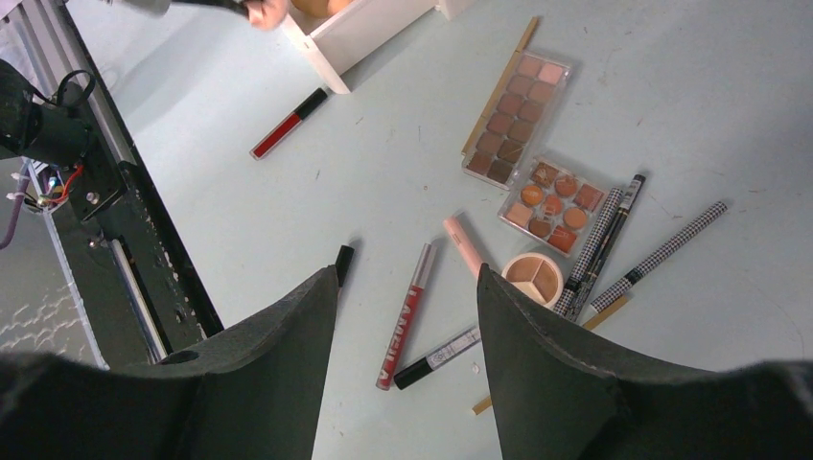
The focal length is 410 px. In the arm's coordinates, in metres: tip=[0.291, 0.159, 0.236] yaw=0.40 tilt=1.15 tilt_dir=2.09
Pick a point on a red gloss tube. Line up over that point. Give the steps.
Red gloss tube: pixel (317, 98)
Going straight down, the gripper lands at: (470, 309)
Error right in the image ≈ -0.151 m
Error up in the image ≈ 0.221 m
Image right, in the arm's axes = (cos(yaw), sin(yaw)) = (cos(0.40), sin(0.40)) = (0.921, 0.389)
Image up, in the arm's axes = (-sin(yaw), cos(yaw)) = (-0.389, 0.921)
Move = error right × image right + error up × image up = -0.151 × (0.921, 0.389) + 0.221 × (-0.389, 0.921) = (-0.225, 0.145) m
Target = tip + move = (0.291, 0.159) + (-0.225, 0.145) = (0.066, 0.304) m
Length of the move = √((-0.225)² + 0.145²) = 0.268 m
Lined up to begin with (within 0.02 m)? 0.268 ≥ 0.02, so no
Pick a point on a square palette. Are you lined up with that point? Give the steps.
Square palette: pixel (551, 206)
Going straight down, the gripper lands at: (470, 309)
Error right in the image ≈ 0.074 m
Error up in the image ≈ 0.086 m
Image right, in the arm's axes = (cos(yaw), sin(yaw)) = (cos(0.40), sin(0.40)) = (0.921, 0.389)
Image up, in the arm's axes = (-sin(yaw), cos(yaw)) = (-0.389, 0.921)
Move = error right × image right + error up × image up = 0.074 × (0.921, 0.389) + 0.086 × (-0.389, 0.921) = (0.035, 0.108) m
Target = tip + move = (0.291, 0.159) + (0.035, 0.108) = (0.326, 0.267) m
Length of the move = √(0.035² + 0.108²) = 0.114 m
Lined up (within 0.02 m)? 0.114 ≥ 0.02, so no
